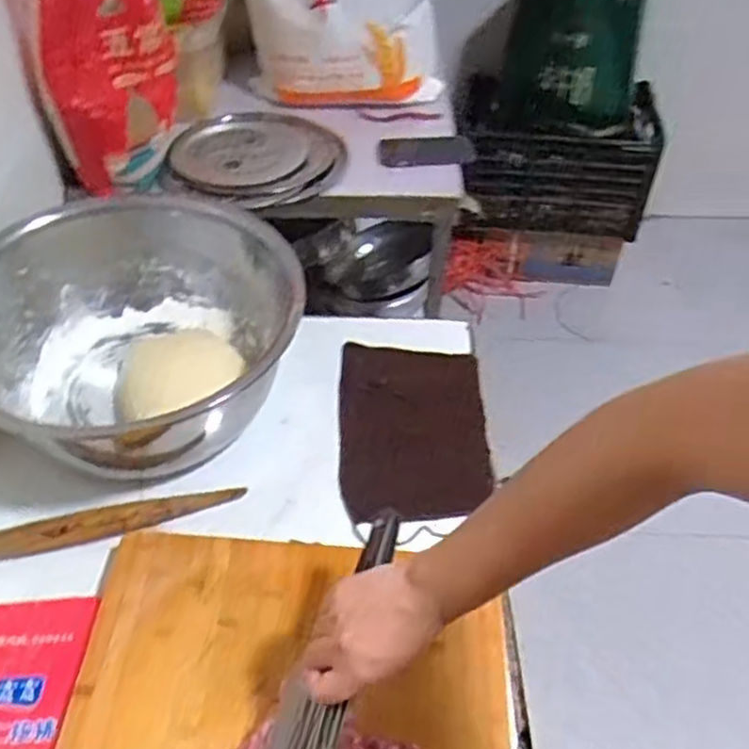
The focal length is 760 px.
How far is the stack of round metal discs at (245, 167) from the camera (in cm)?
119.8
